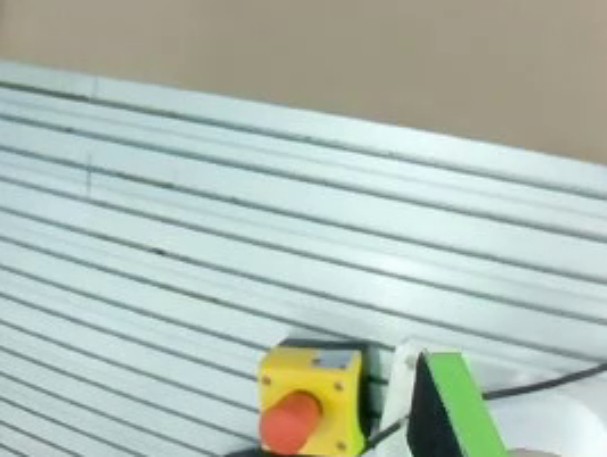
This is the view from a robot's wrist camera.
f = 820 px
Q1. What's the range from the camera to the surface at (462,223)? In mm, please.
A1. Around 598 millimeters

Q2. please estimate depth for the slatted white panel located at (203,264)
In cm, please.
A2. Around 68.7 centimeters

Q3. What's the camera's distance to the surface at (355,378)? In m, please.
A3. Around 0.611 meters

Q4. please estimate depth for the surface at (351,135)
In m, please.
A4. Around 0.610 meters

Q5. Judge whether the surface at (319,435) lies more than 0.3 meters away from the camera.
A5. Yep

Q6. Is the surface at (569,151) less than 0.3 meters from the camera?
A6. Nope

